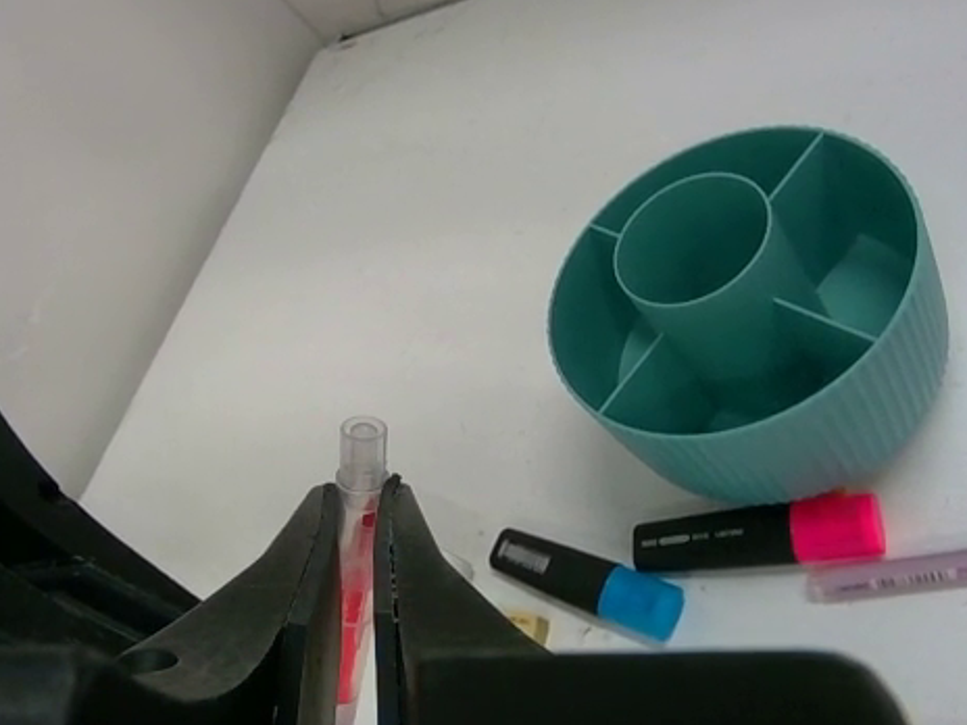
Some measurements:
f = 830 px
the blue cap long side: 35 millimetres
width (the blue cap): 24 millimetres
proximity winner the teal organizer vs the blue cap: the teal organizer
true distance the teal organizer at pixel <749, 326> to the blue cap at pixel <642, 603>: 133 millimetres
